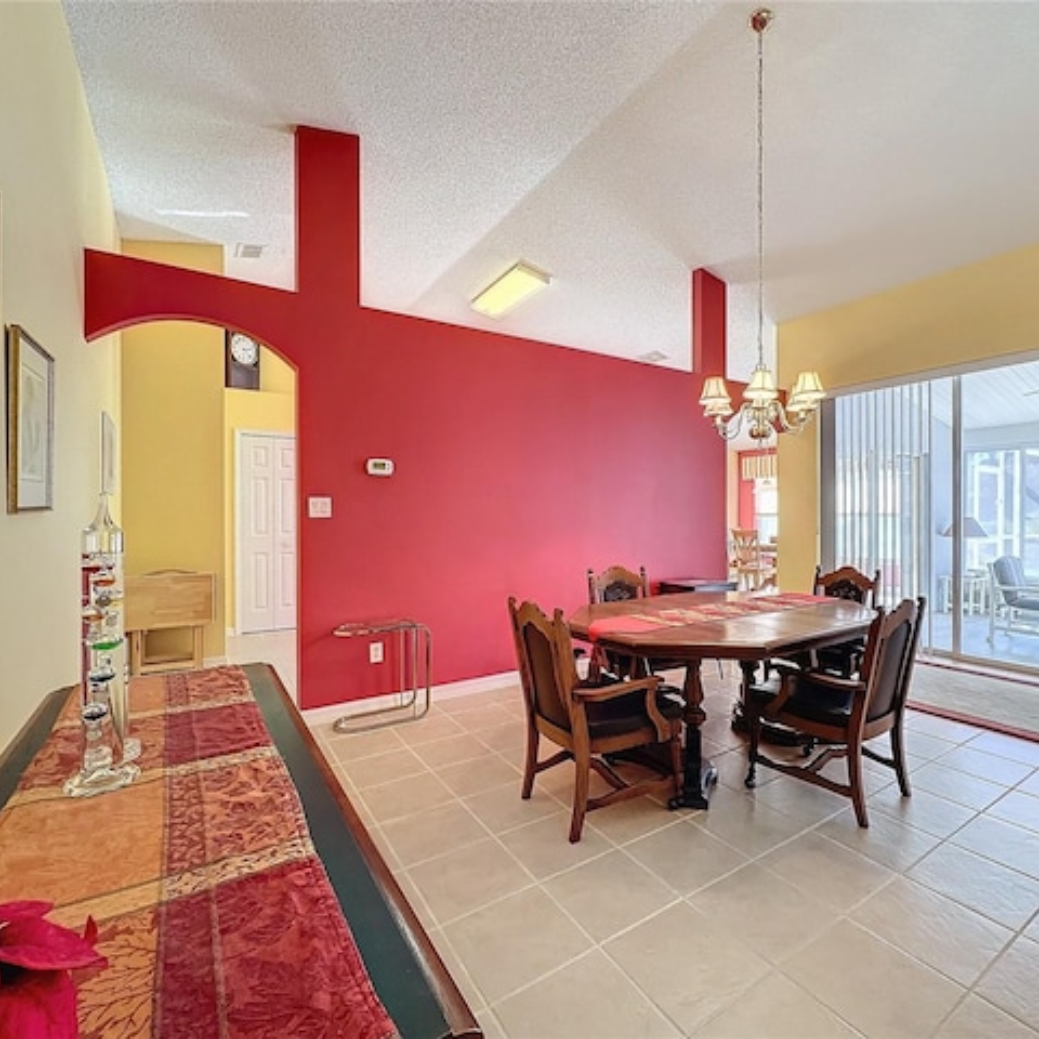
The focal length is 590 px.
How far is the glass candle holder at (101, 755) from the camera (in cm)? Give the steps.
Opposite edges: (96, 702), (96, 795)
Physical size ≈ 19.2 cm
Apparent size = 795 − 702 = 93 px
Distance from the camera = focal length × physical size / apparent size = 590 × 19.2 / 93 = 121.8 cm
